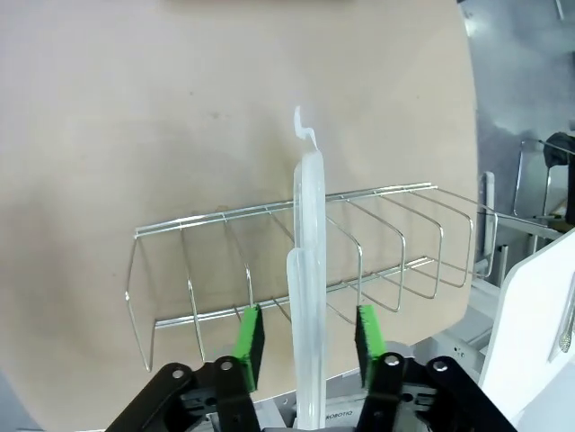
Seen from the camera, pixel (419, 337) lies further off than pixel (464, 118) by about 2.2 inches.
